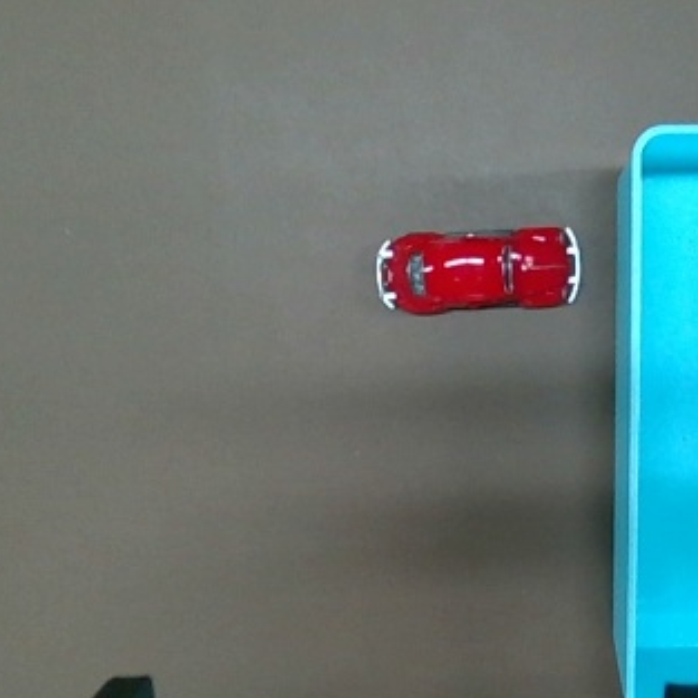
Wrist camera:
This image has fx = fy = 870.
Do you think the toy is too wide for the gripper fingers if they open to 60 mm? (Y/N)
N
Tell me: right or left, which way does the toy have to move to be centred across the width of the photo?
Left
